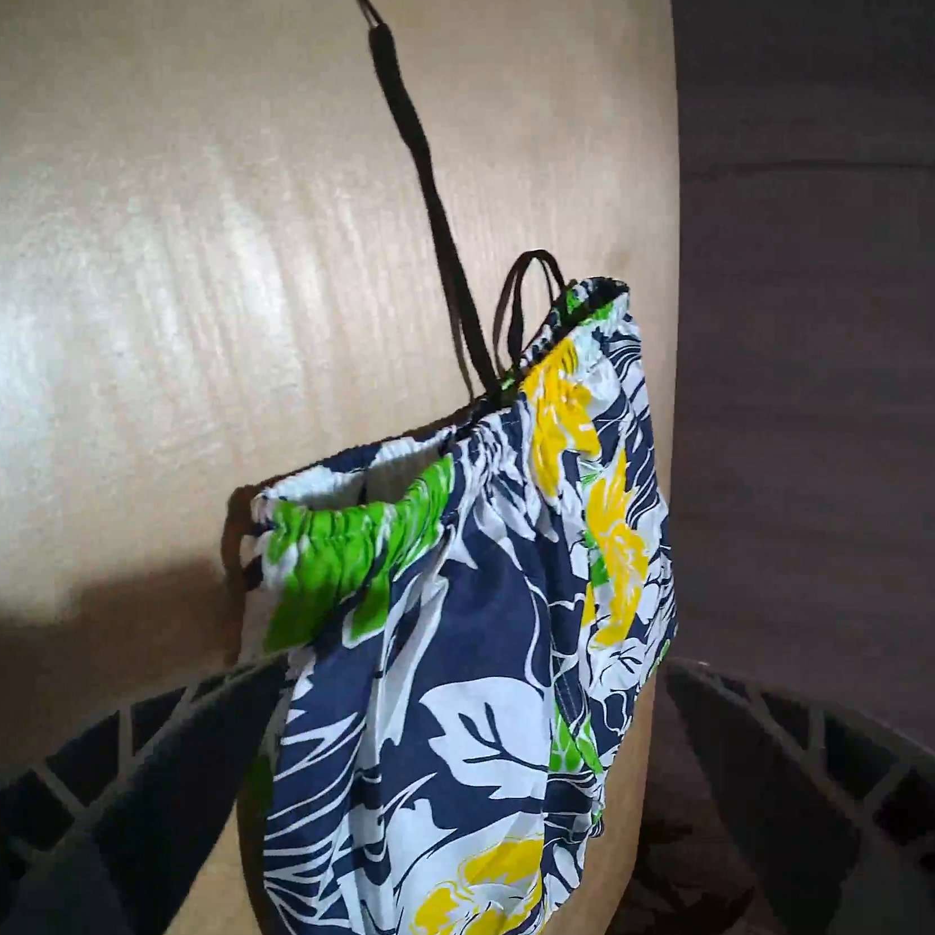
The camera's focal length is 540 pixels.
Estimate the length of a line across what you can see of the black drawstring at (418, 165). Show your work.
Real size ≈ 14.8 cm
Opposite edges: (369, 0), (485, 389)
Size in pixels = √((485 − 369)² + (389 − 0)²) = 406 px
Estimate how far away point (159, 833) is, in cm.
6.8
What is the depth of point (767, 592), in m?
1.119
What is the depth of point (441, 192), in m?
0.202
